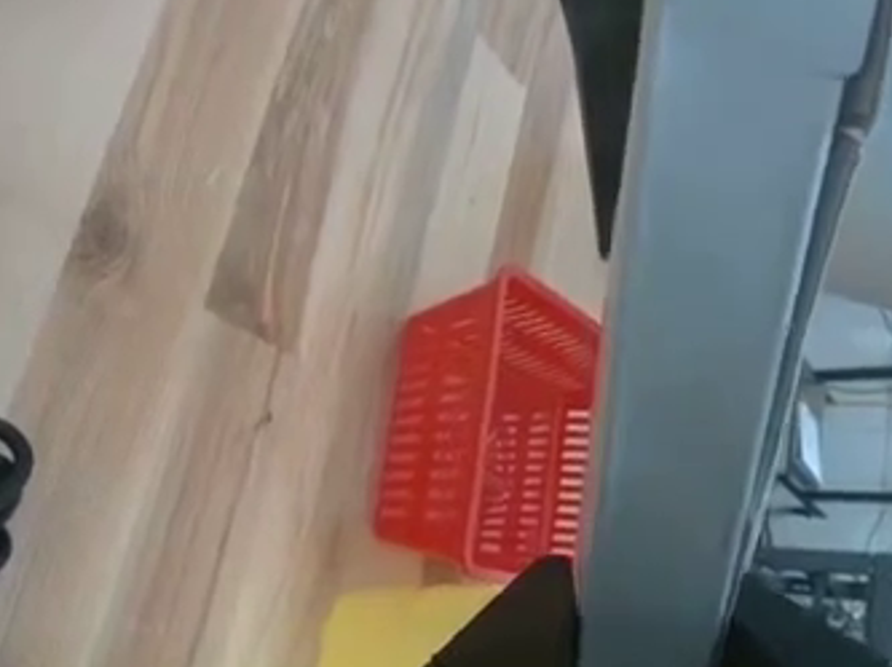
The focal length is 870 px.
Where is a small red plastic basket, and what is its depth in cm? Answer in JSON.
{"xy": [478, 443], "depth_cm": 30.0}
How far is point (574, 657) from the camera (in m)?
0.090
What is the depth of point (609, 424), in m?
0.082
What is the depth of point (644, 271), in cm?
7.5
